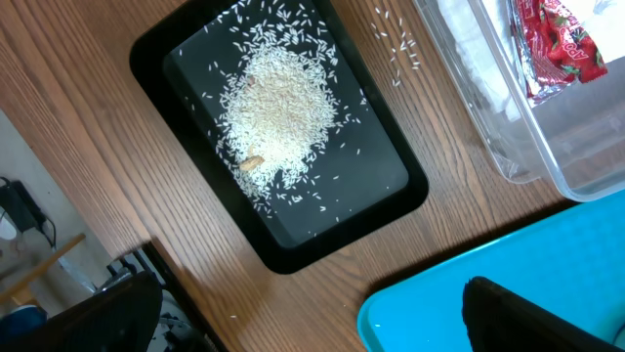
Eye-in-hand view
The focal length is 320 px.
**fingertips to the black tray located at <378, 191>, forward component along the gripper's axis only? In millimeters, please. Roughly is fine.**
235

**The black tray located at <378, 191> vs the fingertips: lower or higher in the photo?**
higher

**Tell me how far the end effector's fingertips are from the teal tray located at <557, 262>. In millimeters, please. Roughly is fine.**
381

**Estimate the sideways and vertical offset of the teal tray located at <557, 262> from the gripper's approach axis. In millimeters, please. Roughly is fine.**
274 to the right, 169 down

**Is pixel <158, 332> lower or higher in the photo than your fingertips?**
lower

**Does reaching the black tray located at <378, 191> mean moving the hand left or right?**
right

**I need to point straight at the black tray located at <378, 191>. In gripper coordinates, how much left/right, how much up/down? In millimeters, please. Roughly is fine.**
70 to the right, 94 down

